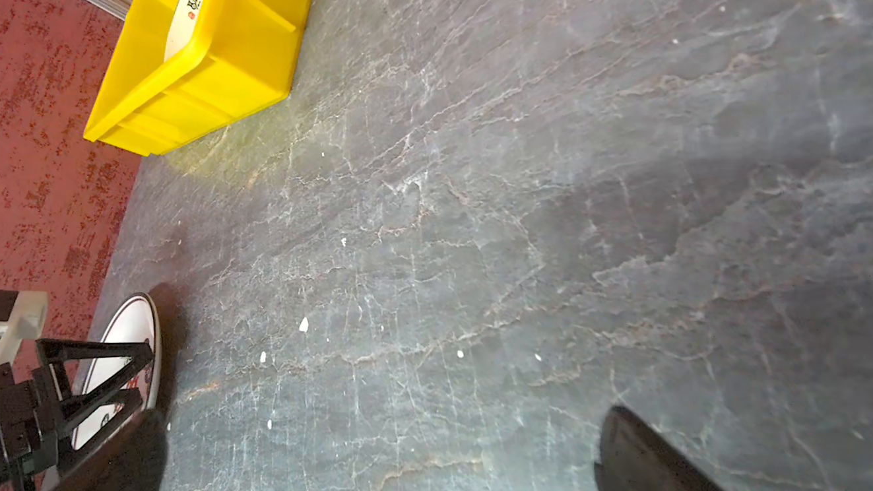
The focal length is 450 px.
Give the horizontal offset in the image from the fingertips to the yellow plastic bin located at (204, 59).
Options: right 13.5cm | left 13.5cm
left 13.5cm
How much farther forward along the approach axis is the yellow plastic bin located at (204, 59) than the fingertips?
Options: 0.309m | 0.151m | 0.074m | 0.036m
0.309m
